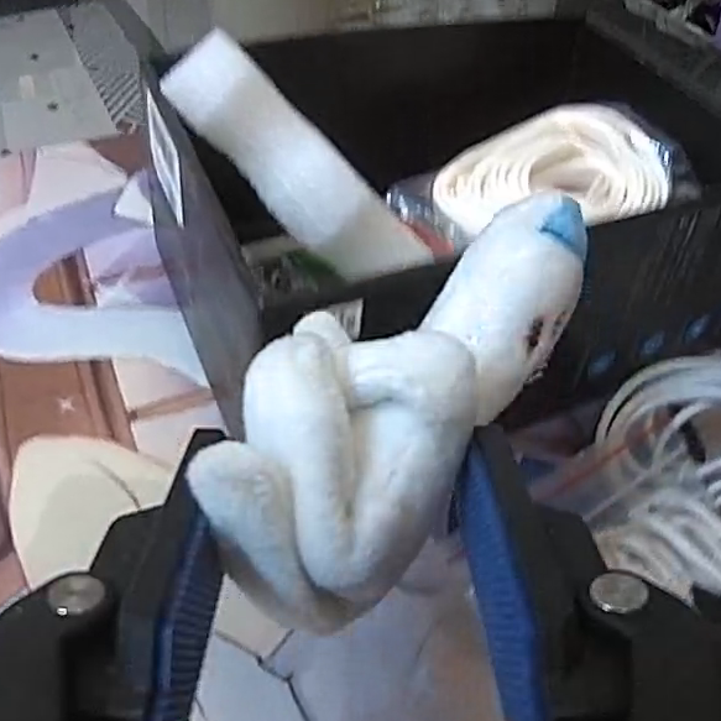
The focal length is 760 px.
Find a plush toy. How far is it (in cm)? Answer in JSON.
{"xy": [330, 494], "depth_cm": 9.9}
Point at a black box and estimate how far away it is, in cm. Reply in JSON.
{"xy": [400, 98], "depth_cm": 26.5}
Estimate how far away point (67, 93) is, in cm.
38.1
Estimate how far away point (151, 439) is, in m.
0.200
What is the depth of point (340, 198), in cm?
20.2
